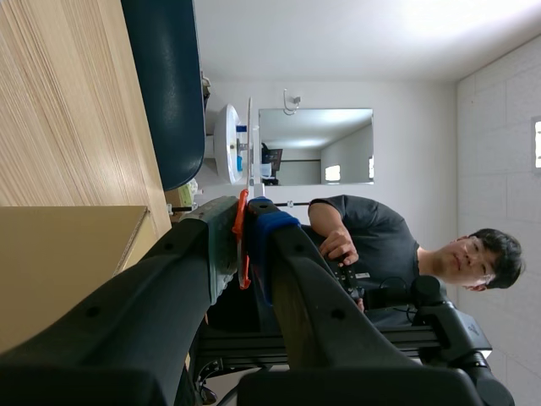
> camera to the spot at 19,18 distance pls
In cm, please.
around 23.6 centimeters
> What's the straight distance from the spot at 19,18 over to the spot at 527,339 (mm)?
around 2744 millimeters
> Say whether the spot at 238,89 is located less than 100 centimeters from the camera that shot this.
no
